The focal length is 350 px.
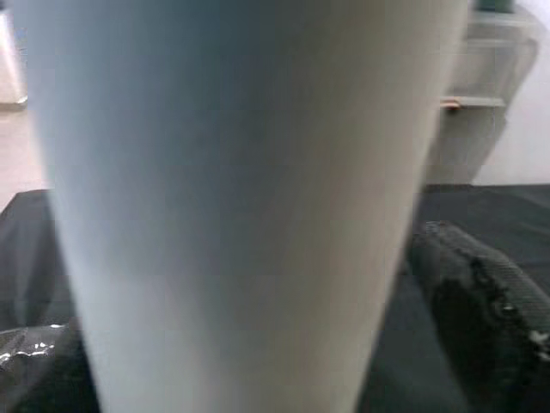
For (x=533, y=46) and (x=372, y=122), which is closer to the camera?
(x=372, y=122)

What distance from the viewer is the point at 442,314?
75 millimetres

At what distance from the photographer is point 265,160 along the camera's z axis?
0.04m

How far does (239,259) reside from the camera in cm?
4.9

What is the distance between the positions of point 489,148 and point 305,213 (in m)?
0.75

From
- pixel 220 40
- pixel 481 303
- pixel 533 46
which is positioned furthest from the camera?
pixel 533 46

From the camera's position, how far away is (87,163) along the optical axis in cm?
6.1

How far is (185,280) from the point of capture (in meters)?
0.05

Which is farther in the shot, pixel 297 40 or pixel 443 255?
pixel 443 255

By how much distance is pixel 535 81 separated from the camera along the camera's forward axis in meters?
0.59

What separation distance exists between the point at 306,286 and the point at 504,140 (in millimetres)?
730

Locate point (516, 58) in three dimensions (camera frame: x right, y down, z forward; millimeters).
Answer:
(419, -255, 610)

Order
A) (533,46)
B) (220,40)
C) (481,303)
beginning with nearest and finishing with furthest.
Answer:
(220,40), (481,303), (533,46)

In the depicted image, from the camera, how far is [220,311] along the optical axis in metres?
0.05

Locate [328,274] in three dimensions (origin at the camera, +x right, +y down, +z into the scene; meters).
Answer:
(0.008, 0.011, 0.054)

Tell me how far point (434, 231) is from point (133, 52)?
0.08 metres

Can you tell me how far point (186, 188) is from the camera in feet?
0.14

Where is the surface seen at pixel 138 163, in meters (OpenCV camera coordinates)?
(-0.022, -0.006, 0.054)

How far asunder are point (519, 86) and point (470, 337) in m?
0.71

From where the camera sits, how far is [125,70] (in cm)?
5.2

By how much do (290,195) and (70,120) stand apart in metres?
0.04

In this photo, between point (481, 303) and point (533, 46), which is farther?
point (533, 46)
